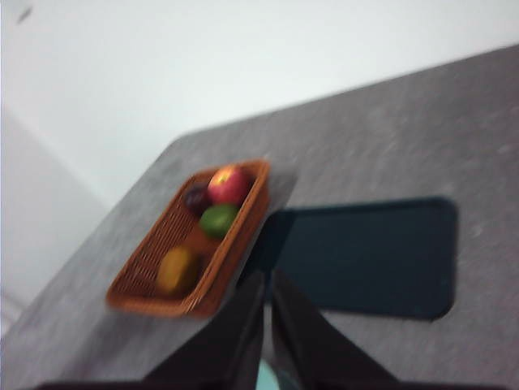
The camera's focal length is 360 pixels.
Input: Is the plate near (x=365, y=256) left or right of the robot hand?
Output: right
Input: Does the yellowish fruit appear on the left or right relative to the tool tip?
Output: left
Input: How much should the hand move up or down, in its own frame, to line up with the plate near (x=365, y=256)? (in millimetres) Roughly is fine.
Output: down: 156
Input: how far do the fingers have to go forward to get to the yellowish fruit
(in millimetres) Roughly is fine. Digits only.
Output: 337
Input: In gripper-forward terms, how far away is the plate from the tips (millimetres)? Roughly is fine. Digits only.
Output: 277
